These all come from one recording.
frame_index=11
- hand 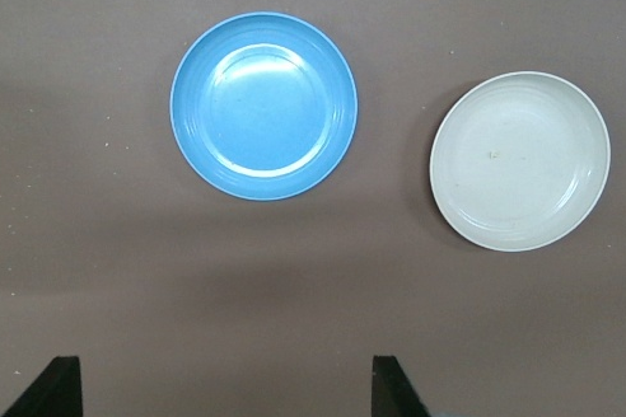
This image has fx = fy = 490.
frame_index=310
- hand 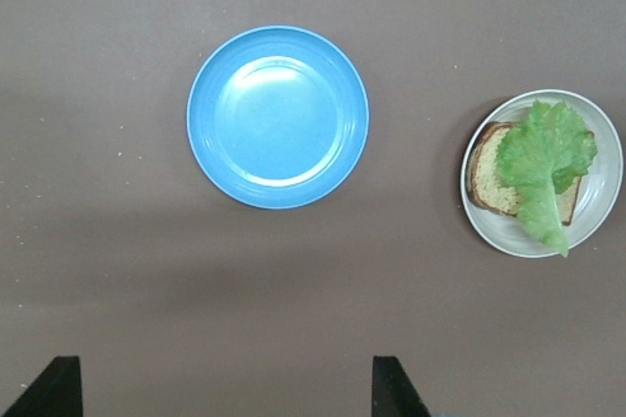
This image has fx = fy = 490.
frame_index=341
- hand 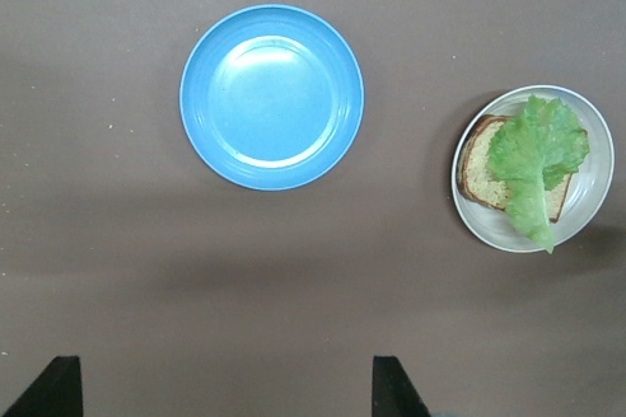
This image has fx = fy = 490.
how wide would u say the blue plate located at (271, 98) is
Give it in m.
0.201
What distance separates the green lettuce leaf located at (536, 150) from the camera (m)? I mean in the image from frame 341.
0.544
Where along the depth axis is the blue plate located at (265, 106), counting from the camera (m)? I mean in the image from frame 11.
0.542
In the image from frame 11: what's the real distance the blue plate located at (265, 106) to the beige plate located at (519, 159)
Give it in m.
0.292
